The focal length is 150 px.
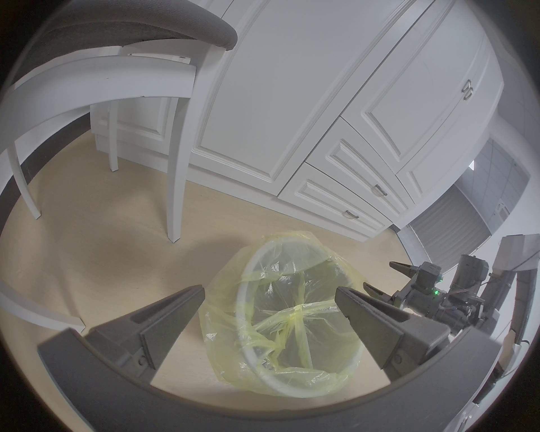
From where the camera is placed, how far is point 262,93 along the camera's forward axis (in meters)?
0.306

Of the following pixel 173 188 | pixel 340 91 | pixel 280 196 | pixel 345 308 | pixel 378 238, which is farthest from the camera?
pixel 378 238

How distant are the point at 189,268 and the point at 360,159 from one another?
644 millimetres

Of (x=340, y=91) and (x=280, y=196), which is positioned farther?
(x=280, y=196)

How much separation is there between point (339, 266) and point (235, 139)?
42.7 cm

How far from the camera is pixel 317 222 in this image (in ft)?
2.396

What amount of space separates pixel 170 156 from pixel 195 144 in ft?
0.862

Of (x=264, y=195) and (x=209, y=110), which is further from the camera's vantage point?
(x=264, y=195)

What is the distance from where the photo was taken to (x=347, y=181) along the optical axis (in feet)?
1.728

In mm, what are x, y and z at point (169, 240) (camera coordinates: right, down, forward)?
(-271, 66, 345)

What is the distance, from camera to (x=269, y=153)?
441 mm

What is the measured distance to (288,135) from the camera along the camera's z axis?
1.301 ft

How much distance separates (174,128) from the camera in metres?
0.159

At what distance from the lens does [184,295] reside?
0.071 m

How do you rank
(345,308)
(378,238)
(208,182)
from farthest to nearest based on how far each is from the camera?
1. (378,238)
2. (208,182)
3. (345,308)

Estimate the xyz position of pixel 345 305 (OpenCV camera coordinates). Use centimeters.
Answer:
(4.8, 5.6, 7.7)

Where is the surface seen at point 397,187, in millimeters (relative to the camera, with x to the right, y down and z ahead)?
(617, -138, 550)

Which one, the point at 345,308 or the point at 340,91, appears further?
the point at 340,91

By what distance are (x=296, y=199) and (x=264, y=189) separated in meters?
0.141

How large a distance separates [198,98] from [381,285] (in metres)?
1.175

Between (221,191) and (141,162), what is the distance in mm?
340

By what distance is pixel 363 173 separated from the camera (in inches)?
19.44

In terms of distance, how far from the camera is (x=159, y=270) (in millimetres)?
289
